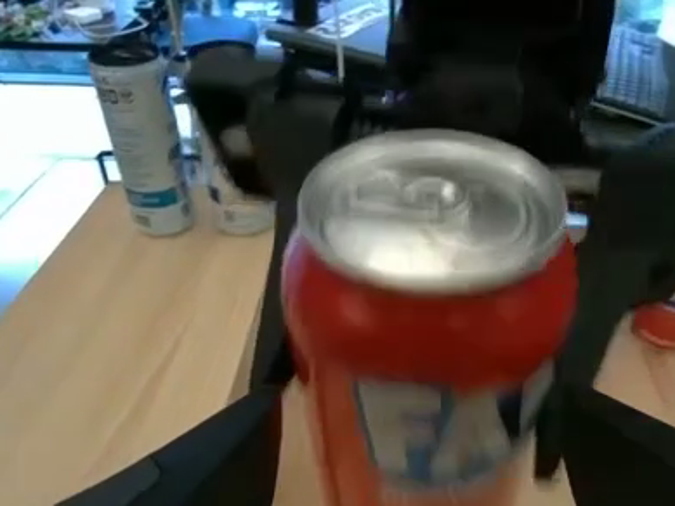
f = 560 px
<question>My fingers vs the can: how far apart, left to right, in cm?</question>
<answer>0.3 right</answer>
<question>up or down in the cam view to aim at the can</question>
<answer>up</answer>
